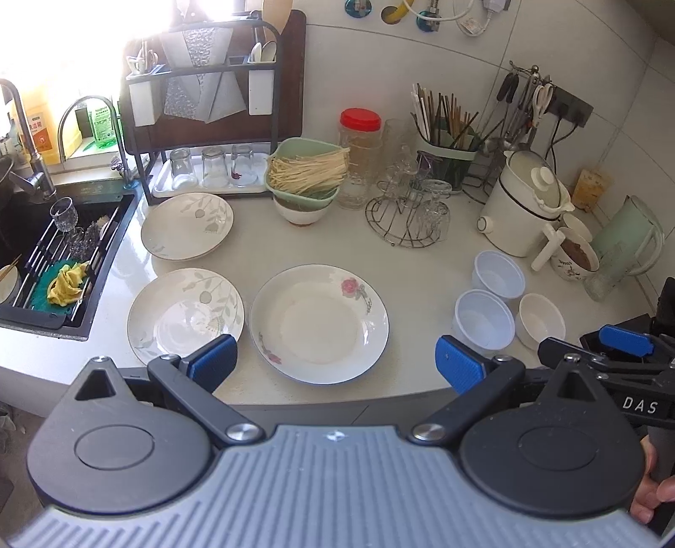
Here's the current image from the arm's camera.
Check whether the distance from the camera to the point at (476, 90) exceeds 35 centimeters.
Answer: Yes
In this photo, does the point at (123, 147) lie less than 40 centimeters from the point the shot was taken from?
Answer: No
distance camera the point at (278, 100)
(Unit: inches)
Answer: It's about 19.8 inches away.
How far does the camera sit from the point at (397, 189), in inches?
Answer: Its depth is about 25.3 inches.
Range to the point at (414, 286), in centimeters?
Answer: I'd estimate 56.6 centimeters.
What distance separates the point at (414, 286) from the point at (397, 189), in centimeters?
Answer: Straight line: 21.2 centimeters.
